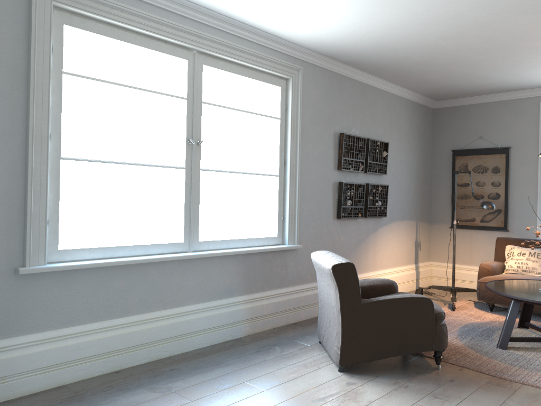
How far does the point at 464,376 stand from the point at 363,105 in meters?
3.31

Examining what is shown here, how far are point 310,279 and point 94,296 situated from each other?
2.38 meters

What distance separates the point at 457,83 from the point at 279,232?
3144 millimetres

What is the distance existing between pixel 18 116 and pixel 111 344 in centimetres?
161

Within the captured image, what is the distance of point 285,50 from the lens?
4.54 m

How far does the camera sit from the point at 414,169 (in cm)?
663

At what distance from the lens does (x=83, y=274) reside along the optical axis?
313 centimetres

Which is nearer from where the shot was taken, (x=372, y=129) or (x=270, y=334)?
(x=270, y=334)

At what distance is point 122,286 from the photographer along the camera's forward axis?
11.0 feet

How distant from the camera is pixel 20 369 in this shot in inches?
111

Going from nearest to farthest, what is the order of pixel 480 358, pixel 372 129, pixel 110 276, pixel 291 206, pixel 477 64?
1. pixel 110 276
2. pixel 480 358
3. pixel 291 206
4. pixel 477 64
5. pixel 372 129

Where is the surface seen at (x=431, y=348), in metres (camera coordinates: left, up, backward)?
(-1.17, -1.07, -3.39)

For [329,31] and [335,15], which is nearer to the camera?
[335,15]

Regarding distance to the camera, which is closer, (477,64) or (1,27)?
(1,27)

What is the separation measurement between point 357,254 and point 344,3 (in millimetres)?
2957

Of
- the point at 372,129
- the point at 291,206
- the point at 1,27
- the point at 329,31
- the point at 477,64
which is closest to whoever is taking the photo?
the point at 1,27

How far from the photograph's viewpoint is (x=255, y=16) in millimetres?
3882

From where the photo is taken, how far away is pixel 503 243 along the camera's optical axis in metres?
5.78

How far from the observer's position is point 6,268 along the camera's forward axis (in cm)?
279

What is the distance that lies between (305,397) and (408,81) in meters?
4.28

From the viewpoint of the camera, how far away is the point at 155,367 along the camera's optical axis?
3.36 metres

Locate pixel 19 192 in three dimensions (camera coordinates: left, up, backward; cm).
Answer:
(152, 4, -283)

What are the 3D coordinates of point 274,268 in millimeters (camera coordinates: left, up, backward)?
(-38, -658, -4514)
